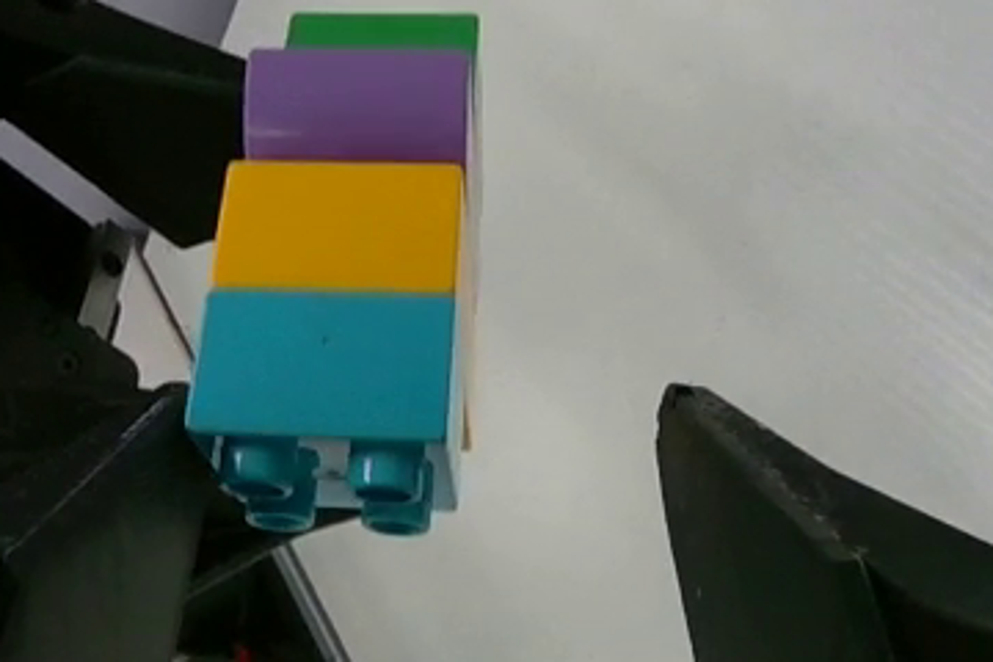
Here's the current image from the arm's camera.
If this photo were rotated 180 degrees, which would then sit nearer the bottom edge, the yellow brick at <302, 224> or the green brick at <313, 26>? Answer: the green brick
Would the green brick at <313, 26> sit on the right once the photo is rotated through 180 degrees? Answer: yes
If a printer prints this photo starting from its top edge, which of the purple brick at <318, 106> or the yellow brick at <302, 224> gets printed first? Answer: the purple brick
